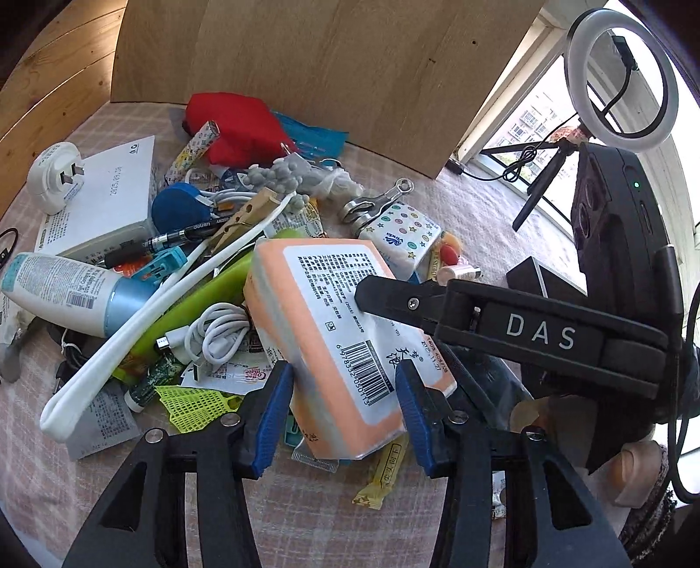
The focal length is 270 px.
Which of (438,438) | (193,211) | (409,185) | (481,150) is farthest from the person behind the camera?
(481,150)

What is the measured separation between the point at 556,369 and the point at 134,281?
20.3 cm

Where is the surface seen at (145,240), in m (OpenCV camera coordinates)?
(-0.141, -0.039, 0.148)

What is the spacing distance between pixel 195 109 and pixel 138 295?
0.19 metres

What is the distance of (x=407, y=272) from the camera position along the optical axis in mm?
210

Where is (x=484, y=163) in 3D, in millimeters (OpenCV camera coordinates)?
(262, -249, 411)

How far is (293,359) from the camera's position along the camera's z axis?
0.11 metres

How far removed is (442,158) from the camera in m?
0.31

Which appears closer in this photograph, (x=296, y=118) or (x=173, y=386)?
(x=173, y=386)

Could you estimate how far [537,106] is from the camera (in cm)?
31.0

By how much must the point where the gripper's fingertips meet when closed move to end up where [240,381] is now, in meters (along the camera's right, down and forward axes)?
(-0.057, 0.012, 0.003)

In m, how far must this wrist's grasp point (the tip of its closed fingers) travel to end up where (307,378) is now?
0.03

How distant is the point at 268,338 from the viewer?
128 mm

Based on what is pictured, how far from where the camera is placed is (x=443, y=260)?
0.812 ft

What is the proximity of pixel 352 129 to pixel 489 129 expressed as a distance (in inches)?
9.28

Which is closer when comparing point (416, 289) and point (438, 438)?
point (438, 438)

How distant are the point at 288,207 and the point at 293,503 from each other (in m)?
0.21

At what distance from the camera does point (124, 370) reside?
0.358 ft

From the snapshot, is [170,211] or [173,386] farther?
[170,211]

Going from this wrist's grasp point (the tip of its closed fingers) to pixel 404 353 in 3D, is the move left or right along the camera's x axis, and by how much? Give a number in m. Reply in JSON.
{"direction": "right", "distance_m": 0.029}

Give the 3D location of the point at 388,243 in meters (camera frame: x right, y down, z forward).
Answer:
(0.034, -0.041, 0.207)

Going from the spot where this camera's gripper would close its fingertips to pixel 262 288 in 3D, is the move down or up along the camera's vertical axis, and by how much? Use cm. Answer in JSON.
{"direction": "up", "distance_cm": 3.9}

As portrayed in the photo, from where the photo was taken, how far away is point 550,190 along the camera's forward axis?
1.447 ft

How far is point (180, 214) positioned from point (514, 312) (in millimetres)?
197

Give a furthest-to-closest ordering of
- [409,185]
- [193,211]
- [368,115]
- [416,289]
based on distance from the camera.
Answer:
[368,115], [409,185], [193,211], [416,289]

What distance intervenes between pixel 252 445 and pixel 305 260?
8.9 centimetres

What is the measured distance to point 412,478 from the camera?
6.44 inches
